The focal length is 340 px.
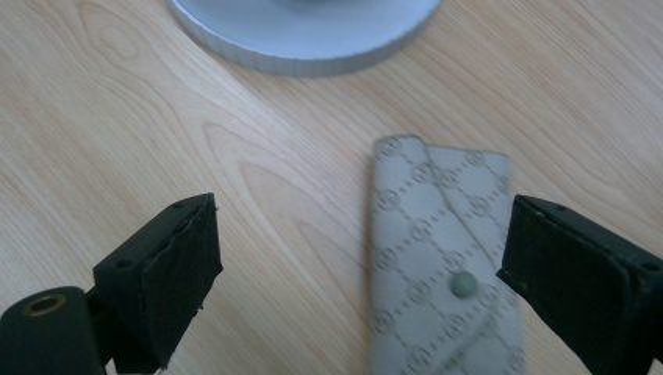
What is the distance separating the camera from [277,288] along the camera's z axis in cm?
15.0

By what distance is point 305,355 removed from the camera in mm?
144

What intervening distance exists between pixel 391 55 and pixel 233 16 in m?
0.084

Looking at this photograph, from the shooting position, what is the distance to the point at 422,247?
0.136 metres

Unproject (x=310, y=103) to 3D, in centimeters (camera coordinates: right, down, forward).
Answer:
(-1.1, -4.3, 17.4)

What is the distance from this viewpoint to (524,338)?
152mm

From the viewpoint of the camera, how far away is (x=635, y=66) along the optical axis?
198 millimetres

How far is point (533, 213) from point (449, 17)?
0.516 ft

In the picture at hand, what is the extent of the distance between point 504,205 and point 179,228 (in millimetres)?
137

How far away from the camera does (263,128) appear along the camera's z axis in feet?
0.554

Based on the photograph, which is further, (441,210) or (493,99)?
(493,99)

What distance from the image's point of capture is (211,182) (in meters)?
0.160

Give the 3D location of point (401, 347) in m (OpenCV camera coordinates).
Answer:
(0.026, 0.060, 0.125)

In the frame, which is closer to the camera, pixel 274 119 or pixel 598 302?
pixel 598 302

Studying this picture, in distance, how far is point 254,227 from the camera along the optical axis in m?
0.156

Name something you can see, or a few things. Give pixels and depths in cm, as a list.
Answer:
- bowl (305, 39): 16.8 cm
- grey patterned key case (441, 264): 13.4 cm

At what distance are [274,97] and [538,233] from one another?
0.442 ft

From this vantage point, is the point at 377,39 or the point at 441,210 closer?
the point at 441,210
